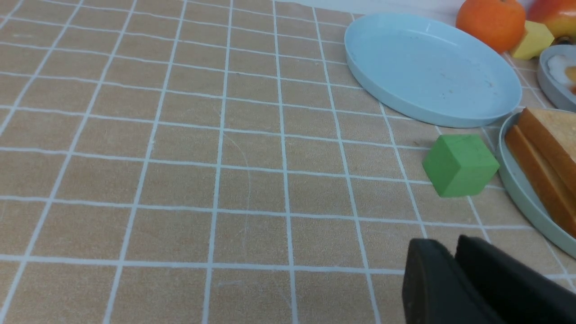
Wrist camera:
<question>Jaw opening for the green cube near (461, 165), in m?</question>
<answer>0.046 m wide.</answer>
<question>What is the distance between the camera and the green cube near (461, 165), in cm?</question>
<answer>It's roughly 28.2 cm from the lens.</answer>
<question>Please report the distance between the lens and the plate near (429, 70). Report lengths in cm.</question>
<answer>The depth is 42.5 cm.</answer>
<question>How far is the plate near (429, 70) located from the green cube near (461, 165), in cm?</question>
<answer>About 17.7 cm, straight-line.</answer>
